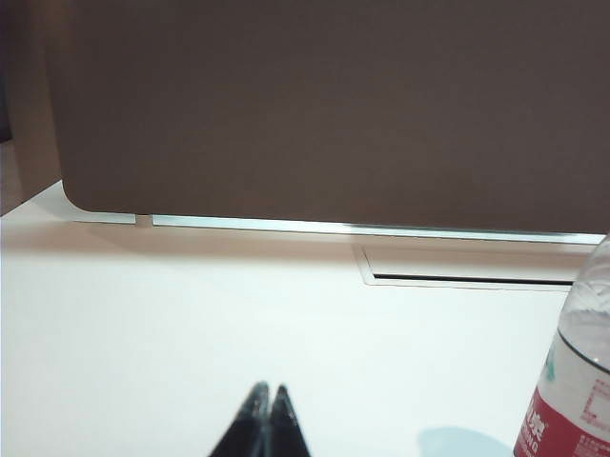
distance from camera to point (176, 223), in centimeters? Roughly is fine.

63cm

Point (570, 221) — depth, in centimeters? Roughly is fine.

64cm

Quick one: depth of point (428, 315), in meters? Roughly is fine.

0.46m

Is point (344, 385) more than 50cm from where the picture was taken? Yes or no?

No

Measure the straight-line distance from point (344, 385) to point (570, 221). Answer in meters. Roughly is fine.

0.47m

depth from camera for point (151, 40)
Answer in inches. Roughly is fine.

20in

